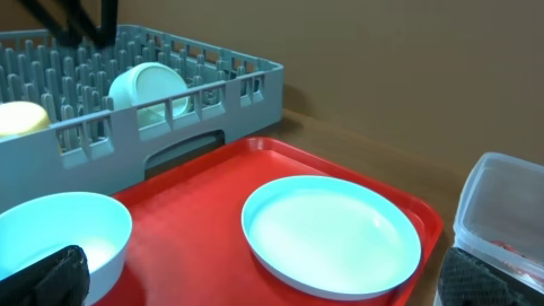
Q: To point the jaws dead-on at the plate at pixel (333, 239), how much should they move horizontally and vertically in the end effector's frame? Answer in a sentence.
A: Move the gripper 72 mm to the right and 194 mm down.
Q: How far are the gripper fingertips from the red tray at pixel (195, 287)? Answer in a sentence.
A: Measured at the fingertips, my distance to the red tray at pixel (195, 287) is 252 mm.
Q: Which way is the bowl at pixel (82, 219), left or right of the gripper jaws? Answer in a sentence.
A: With respect to the fingers, the bowl at pixel (82, 219) is located on the left.
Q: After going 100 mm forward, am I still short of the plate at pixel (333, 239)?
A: Yep
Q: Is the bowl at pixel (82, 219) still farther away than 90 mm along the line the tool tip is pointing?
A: Yep
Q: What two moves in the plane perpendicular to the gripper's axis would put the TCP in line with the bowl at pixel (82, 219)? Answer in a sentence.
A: Move the gripper 173 mm to the left and 149 mm down.
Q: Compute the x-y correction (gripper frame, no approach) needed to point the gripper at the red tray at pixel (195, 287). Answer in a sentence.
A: The gripper should go 60 mm to the left and 186 mm down.
